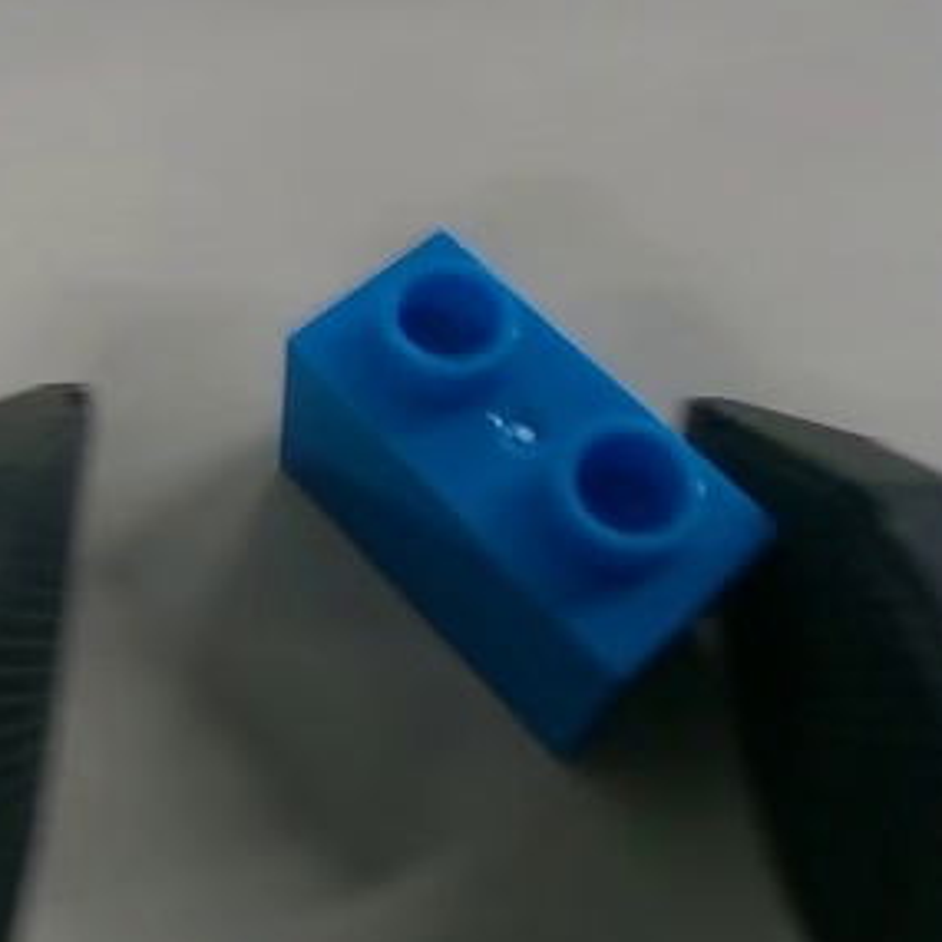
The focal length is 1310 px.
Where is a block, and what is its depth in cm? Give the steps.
Position in the image: (523, 480)
Edges: (315, 319), (667, 639)
Size in the image = √((667 − 315)² + (639 − 319)²) = 476 px
Actual size ≈ 3.2 cm
Distance = focal length × actual size / size in the image = 1310 × 3.2 / 476 = 8.8 cm
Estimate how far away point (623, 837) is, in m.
0.090
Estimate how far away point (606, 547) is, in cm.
8.0
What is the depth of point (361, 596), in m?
0.101
